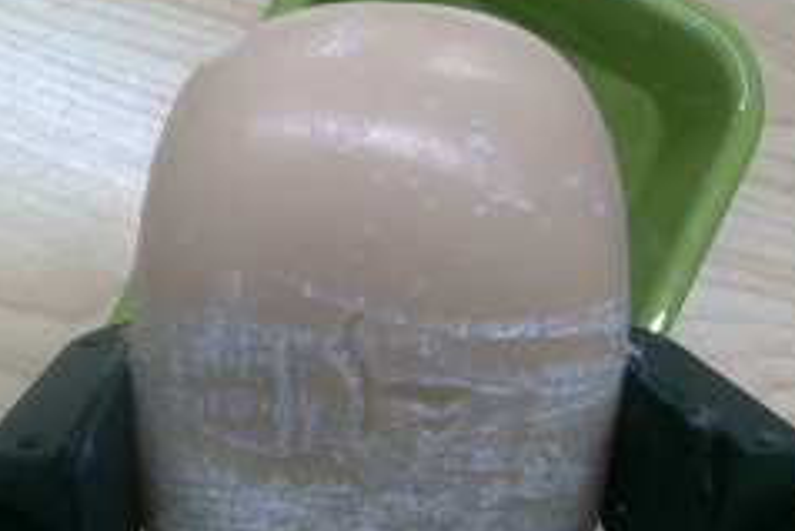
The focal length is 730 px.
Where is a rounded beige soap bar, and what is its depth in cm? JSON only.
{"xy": [379, 325], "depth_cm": 6.4}
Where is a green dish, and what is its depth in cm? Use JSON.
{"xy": [656, 51], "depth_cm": 13.6}
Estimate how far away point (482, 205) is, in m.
0.06
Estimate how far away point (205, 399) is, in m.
0.07
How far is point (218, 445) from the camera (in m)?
0.07
